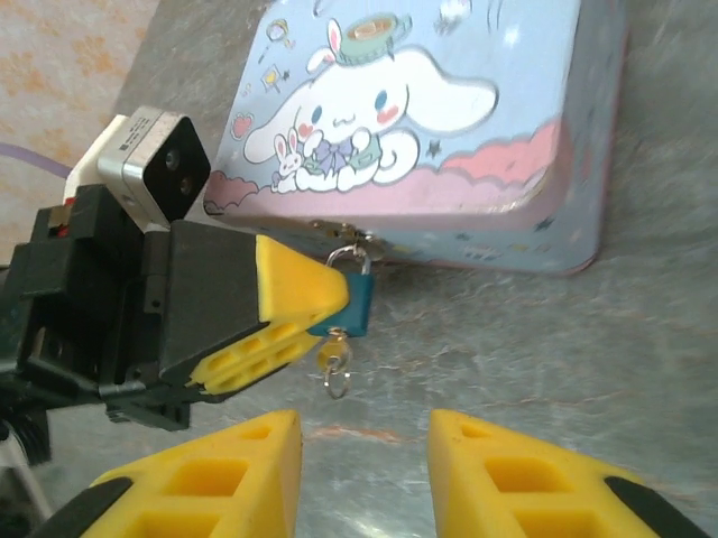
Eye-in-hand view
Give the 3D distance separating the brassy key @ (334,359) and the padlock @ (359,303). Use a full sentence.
A string stretched from the brassy key @ (334,359) to the padlock @ (359,303) would measure 25 millimeters.
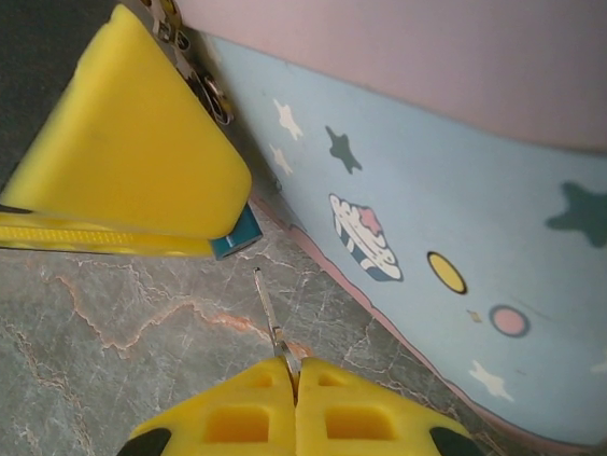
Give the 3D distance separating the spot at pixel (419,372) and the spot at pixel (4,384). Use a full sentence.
A string stretched from the spot at pixel (419,372) to the spot at pixel (4,384) would measure 243 millimeters.
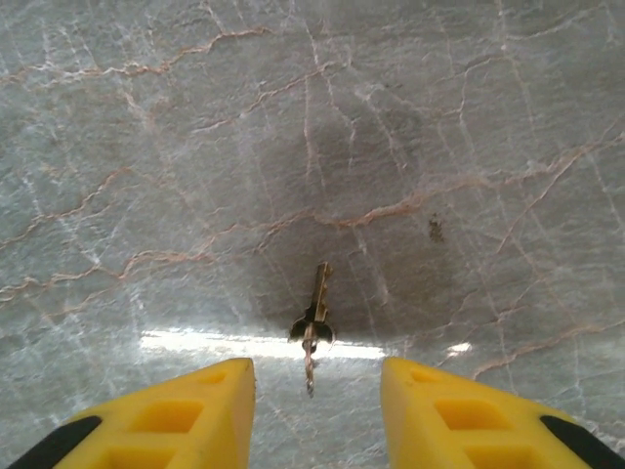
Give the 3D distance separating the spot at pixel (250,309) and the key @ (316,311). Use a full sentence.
A string stretched from the spot at pixel (250,309) to the key @ (316,311) would measure 20 millimeters.
